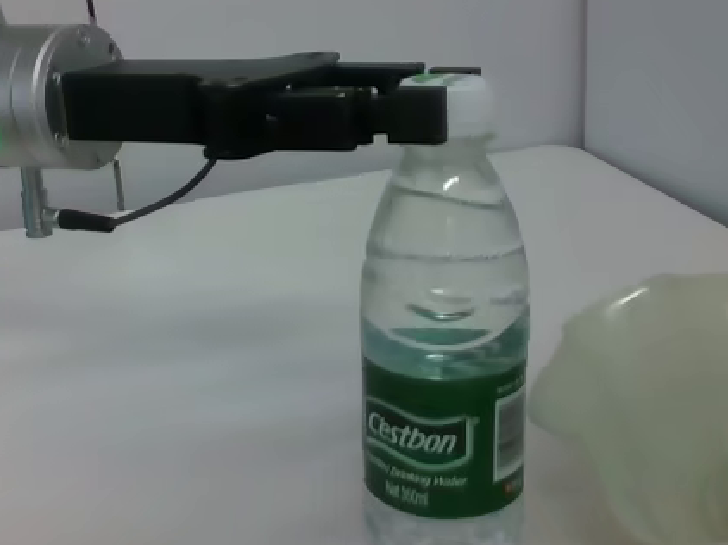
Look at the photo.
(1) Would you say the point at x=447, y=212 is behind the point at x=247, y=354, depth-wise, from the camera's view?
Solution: no
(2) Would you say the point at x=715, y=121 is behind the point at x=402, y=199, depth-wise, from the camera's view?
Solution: yes
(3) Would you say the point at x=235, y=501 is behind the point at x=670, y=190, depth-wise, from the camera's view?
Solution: no
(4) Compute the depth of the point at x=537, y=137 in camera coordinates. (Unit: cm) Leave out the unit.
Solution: 84.8
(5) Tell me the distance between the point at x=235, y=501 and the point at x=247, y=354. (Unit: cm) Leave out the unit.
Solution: 12.5
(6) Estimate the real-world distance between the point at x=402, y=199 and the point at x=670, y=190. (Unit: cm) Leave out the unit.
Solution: 45.5
